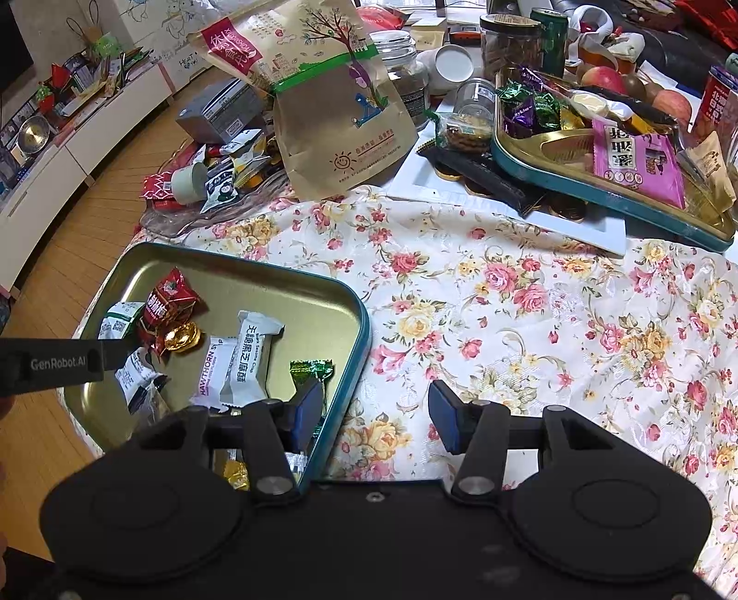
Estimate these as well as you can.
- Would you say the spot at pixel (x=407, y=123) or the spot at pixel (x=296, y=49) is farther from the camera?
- The spot at pixel (x=407, y=123) sits farther back.
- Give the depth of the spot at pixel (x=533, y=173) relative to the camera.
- Close to 25.6 centimeters.
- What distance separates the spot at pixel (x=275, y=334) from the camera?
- 26.8 centimeters from the camera.
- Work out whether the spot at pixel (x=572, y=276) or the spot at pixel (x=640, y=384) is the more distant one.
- It's the spot at pixel (x=572, y=276).
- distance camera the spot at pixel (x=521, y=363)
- Estimated at 23.2 centimeters.
